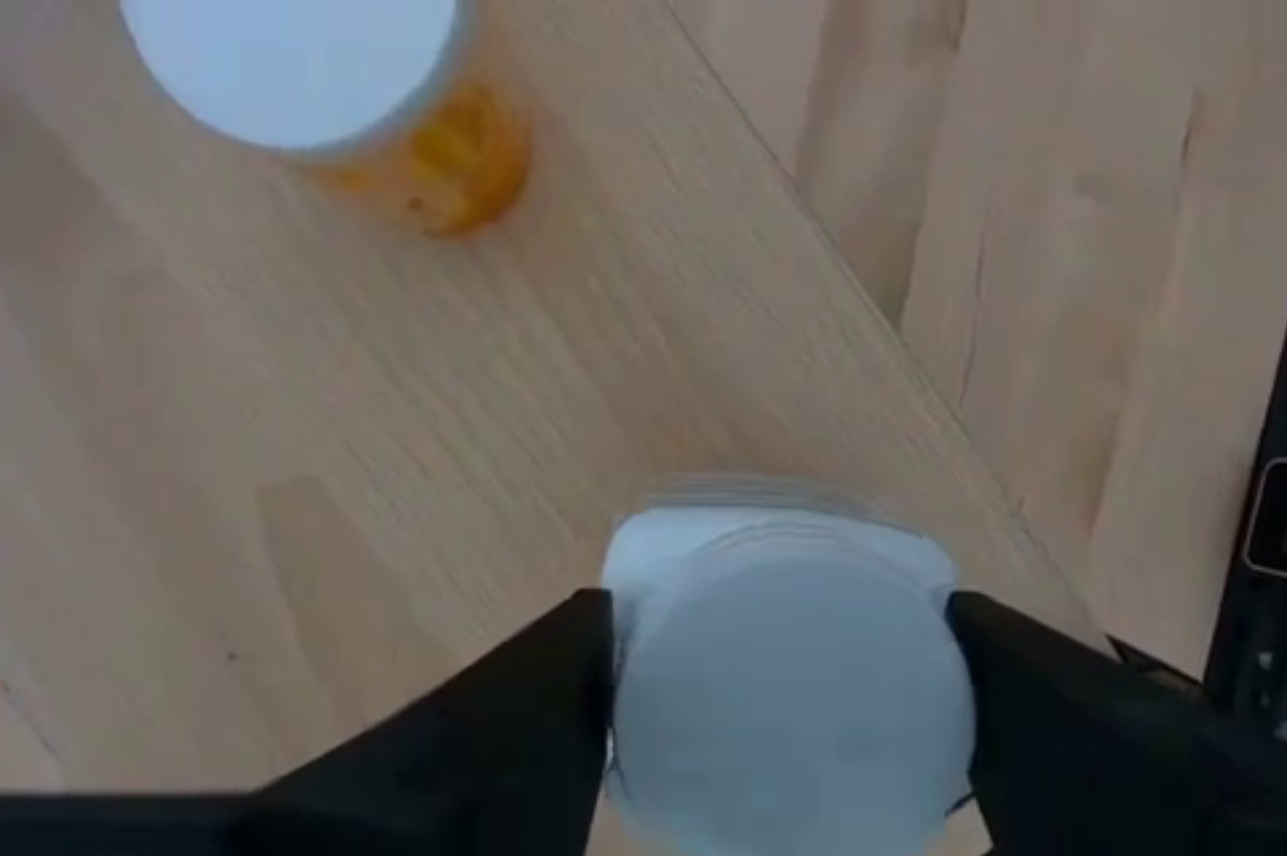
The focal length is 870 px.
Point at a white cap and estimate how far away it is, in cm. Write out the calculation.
Location: (295, 76)
Opposite edges: (156, 76), (450, 76)
Apparent size = 450 - 156 = 294 px
True size ~ 3.8 cm
Depth = focal length * true size / apparent size = 870 * 3.8 / 294 = 11.2 cm
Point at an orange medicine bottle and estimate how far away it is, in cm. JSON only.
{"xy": [349, 84], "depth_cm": 11.0}
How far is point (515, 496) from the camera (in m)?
0.182
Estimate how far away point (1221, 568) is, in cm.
34.1
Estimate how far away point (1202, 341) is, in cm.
33.5
